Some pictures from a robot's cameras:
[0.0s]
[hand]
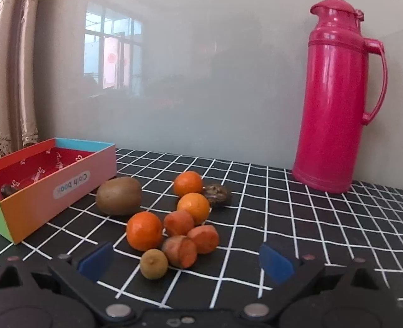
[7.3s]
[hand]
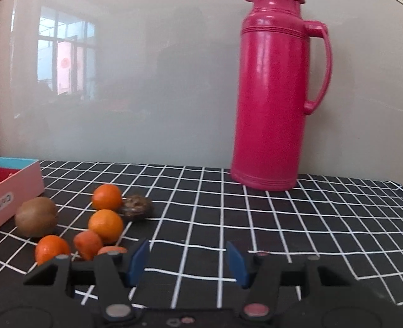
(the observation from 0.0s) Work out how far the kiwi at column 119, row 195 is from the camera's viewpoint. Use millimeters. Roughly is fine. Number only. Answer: 273
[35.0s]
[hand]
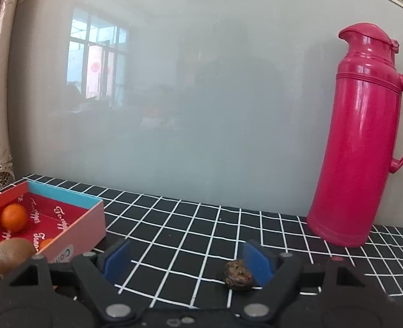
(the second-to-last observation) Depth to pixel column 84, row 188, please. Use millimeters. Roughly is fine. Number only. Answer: 375
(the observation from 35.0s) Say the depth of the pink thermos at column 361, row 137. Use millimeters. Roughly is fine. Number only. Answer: 311
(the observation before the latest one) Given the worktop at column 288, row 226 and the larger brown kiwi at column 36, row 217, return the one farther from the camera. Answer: worktop
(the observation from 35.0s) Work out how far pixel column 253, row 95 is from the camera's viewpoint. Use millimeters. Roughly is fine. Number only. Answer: 428
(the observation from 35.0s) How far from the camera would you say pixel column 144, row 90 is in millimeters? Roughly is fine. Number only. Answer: 459
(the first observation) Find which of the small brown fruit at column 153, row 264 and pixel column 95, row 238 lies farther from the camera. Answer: pixel column 95, row 238
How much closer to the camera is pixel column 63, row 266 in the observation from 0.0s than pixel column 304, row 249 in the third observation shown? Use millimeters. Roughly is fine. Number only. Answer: 263
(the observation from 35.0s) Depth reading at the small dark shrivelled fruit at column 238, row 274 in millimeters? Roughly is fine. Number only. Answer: 241
